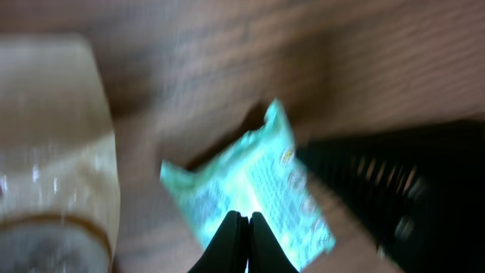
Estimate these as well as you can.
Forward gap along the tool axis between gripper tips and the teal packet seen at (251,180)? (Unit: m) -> Roughly 0.050 m ahead of the tips.
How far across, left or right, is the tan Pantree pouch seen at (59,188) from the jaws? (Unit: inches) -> I'd say 3.2 in left.
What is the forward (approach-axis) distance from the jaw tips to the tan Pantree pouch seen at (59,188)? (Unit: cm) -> 1.8 cm ahead.
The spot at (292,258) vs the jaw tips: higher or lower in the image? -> The spot at (292,258) is lower in the image.
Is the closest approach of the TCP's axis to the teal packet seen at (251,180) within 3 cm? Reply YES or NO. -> YES
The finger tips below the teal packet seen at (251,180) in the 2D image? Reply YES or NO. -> YES.
